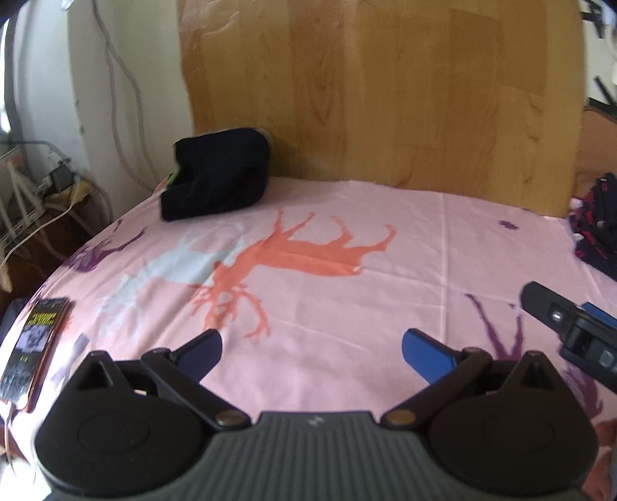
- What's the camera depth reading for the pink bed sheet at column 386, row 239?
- 32.2 cm
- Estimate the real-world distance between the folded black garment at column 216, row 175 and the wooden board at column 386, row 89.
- 25.8 cm
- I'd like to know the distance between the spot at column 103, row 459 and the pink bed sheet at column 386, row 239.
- 31.8 cm
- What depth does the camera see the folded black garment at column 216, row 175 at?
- 32.5 cm
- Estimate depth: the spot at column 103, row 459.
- 3.5 cm
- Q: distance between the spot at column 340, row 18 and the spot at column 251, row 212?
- 30.7 cm
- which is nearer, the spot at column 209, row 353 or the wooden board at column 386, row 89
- the spot at column 209, row 353
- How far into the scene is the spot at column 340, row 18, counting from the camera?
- 29.1 cm
